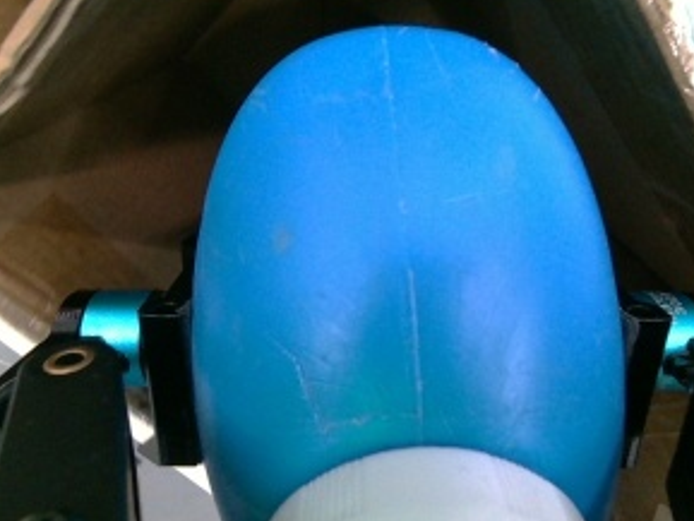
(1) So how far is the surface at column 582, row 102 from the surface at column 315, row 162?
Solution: 0.079 meters
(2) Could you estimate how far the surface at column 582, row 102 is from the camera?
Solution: 0.119 meters
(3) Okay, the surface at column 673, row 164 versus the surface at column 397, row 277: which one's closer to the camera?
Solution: the surface at column 397, row 277
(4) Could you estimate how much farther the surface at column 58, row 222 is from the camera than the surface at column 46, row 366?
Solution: 0.031 meters
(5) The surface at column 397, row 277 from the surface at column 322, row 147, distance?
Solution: 0.020 meters
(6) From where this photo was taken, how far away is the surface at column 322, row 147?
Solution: 0.070 meters
